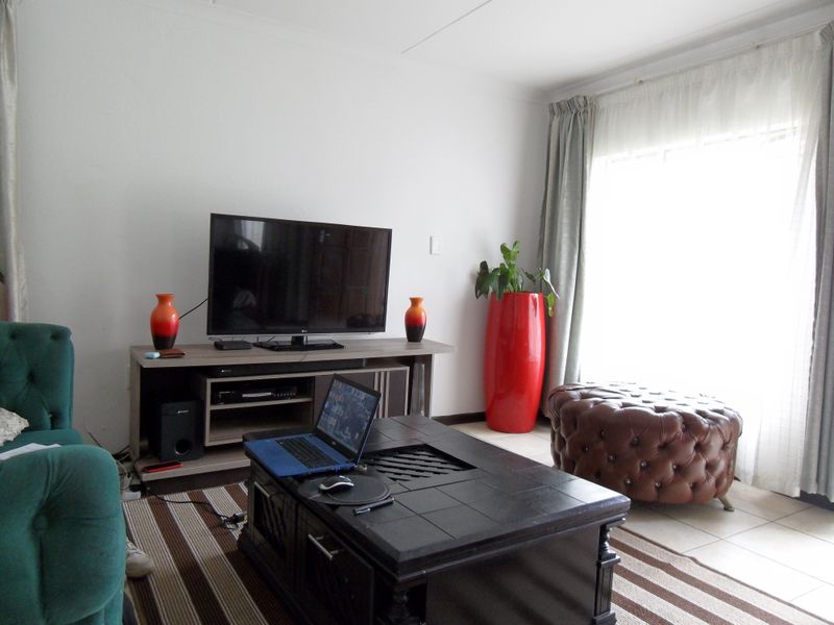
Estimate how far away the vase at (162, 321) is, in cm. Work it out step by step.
Opposite edges: (164, 293), (164, 350)
Real span ≈ 29.7 cm
Apparent span = 350 - 293 = 57 px
Focal length ≈ 580 px
Distance from the camera = focal length * real span / apparent span = 580 * 29.7 / 57 = 302.2 cm
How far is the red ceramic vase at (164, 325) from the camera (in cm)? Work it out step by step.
Opposite edges: (164, 293), (164, 350)
Real span ≈ 29.7 cm
Apparent span = 350 - 293 = 57 px
Distance from the camera = focal length * real span / apparent span = 580 * 29.7 / 57 = 302.2 cm
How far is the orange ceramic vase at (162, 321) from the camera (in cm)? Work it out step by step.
Opposite edges: (164, 293), (164, 350)
Real span ≈ 29.7 cm
Apparent span = 350 - 293 = 57 px
Distance from the camera = focal length * real span / apparent span = 580 * 29.7 / 57 = 302.2 cm
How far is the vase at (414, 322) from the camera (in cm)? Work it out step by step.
Opposite edges: (415, 296), (415, 342)
Real span ≈ 30.4 cm
Apparent span = 342 - 296 = 46 px
Distance from the camera = focal length * real span / apparent span = 580 * 30.4 / 46 = 383.3 cm
